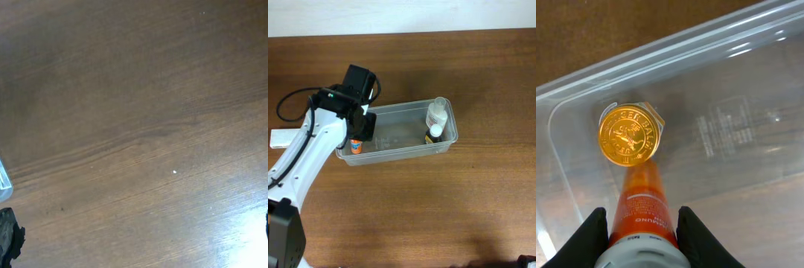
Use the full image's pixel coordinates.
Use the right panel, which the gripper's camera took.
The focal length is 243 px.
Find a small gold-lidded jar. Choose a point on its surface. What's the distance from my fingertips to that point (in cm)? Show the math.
Where the fingertips would meet: at (642, 220), depth ~ 9.5 cm
Small gold-lidded jar: at (628, 134), depth ~ 15.8 cm
Forward = object depth - fingertip depth = 15.8 - 9.5 = 6.3 cm
Right of the fingertips ~ -1.0 cm
Down from the fingertips ~ -3.4 cm
Straight-line distance = sqrt(forward**2 + right**2 + down**2) = sqrt(6.3**2 + (-1.0)**2 + (-3.4)**2) = 7.2 cm
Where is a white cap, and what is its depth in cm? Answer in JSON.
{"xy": [643, 254], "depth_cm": 6.7}
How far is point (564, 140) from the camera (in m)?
0.222
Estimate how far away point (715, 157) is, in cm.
21.1
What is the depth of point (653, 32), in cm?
19.8
